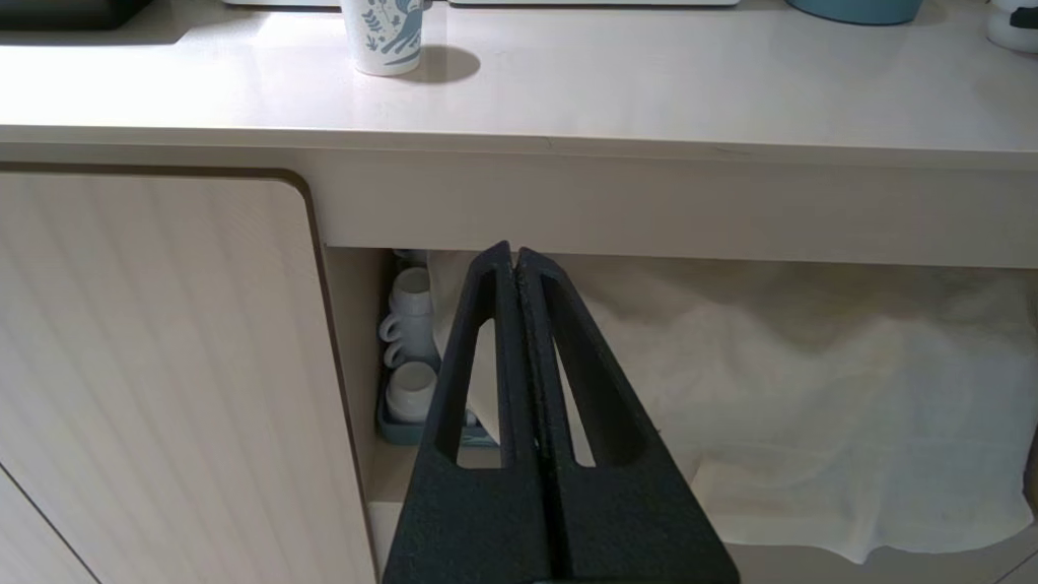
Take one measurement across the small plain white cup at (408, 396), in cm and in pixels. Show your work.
Real size: about 7.7 cm
Endpoints: (402, 422), (417, 362)
Apparent size = sqrt((417 - 402)^2 + (422 - 362)^2) = 62 px
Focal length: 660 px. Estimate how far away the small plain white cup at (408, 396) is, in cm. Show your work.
Depth = focal length * real size / apparent size = 660 * 7.7 / 62 = 82.0 cm
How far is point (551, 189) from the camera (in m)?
0.47
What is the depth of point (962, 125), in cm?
45.8
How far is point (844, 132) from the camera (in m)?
0.45
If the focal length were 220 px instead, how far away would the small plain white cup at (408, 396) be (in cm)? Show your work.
Depth = focal length * real size / apparent size = 220 * 7.7 / 62 = 27.3 cm
